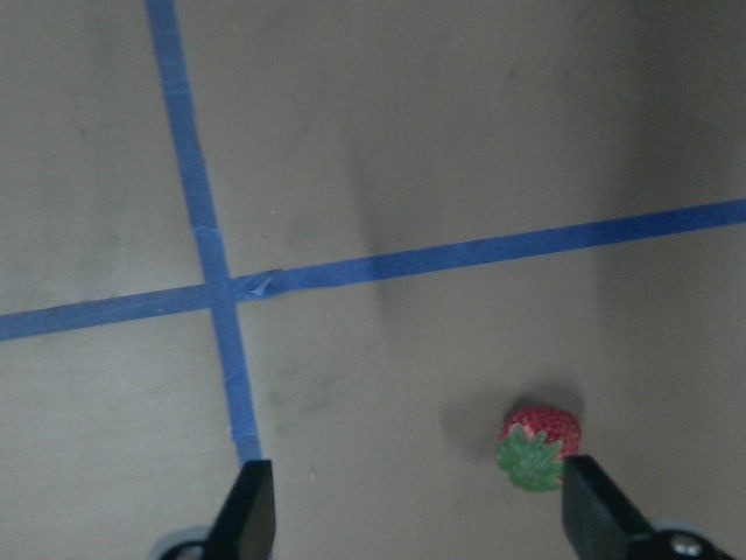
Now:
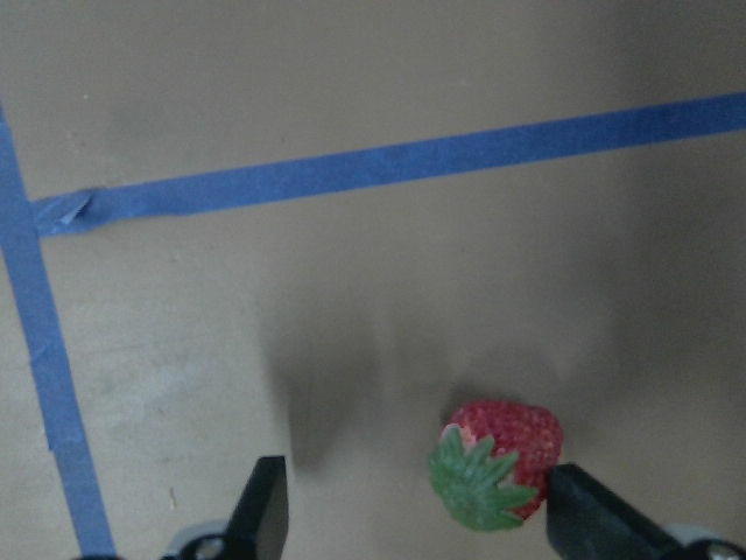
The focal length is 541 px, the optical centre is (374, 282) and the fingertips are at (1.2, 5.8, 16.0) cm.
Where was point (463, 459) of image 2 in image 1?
[527, 445]
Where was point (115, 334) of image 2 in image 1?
[282, 364]
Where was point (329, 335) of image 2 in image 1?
[424, 364]
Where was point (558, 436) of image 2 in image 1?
[579, 430]
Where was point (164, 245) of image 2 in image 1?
[318, 307]
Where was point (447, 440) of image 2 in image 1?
[514, 433]
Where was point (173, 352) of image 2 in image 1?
[319, 376]
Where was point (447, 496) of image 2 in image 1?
[515, 470]
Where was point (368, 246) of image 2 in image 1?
[453, 306]
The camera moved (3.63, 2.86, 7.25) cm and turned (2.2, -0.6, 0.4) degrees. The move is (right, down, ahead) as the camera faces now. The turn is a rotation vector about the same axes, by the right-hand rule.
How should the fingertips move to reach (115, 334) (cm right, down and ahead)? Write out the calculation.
Match in image 1: (282, 364)
Lens distortion: small
Without the rotation = (282, 364) rotated by (-2.2, 0.6, -0.4) degrees = (288, 386)
Parallax in x = 288 - 115 = 173 px
Pixels from centre = 288 - 374 = -86 px
Depth = (focal length × move right - pixels from centre × move ahead) / parallax = (541 × 3.63 - (-86) × 7.25) / 173 = (1963.83 - (-623.5)) / 173 = 2587.33 / 173 = 15.0 cm
Right of the camera = (x - centre x) × depth / focal length = (115 - 374) × 15.0 / 541 = -7.2 cm
Down from the camera = (y - centre y) × depth / focal length = (334 - 282) × 15.0 / 541 = 1.4 cm
Offset = (right, down, depth) - fingertips = (-7.2, 1.4, 15.0) - (1.2, 5.8, 16.0) = (-8.4, -4.4, -1.0) cm
Is that point where the fingertips would close? no
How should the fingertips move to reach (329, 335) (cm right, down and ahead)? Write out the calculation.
Match in image 1: (424, 364)
Lens distortion: small
Without the rotation = (424, 364) rotated by (-2.2, 0.6, -0.4) degrees = (431, 385)
Parallax in x = 431 - 329 = 102 px
Pixels from centre = 431 - 374 = 57 px
Depth = (focal length × move right - pixels from centre × move ahead) / parallax = (541 × 3.63 - 57 × 7.25) / 102 = (1963.83 - 413.25) / 102 = 1550.58 / 102 = 15.2 cm
Right of the camera = (x - centre x) × depth / focal length = (329 - 374) × 15.2 / 541 = -1.3 cm
Down from the camera = (y - centre y) × depth / focal length = (335 - 282) × 15.2 / 541 = 1.5 cm
Offset = (right, down, depth) - fingertips = (-1.3, 1.5, 15.2) - (1.2, 5.8, 16.0) = (-2.5, -4.3, -0.8) cm
Is that point where the fingertips would close? no
